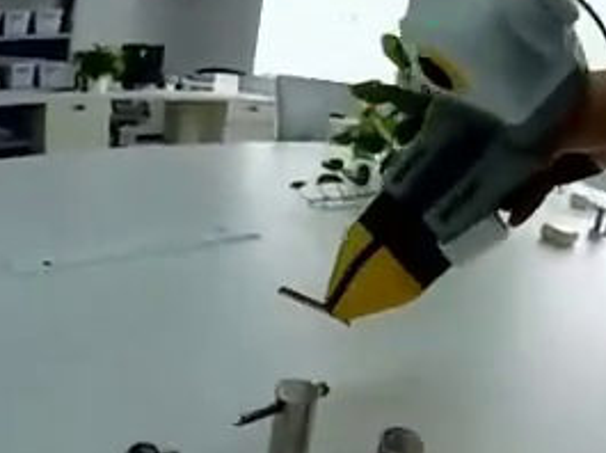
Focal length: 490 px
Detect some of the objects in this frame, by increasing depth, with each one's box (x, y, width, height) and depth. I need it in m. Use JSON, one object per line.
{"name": "green potted plant", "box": [313, 34, 117, 158], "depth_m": 0.814}
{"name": "green potted plant", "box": [73, 43, 48, 49], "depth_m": 2.929}
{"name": "white storage bin", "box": [34, 7, 30, 27], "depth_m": 4.003}

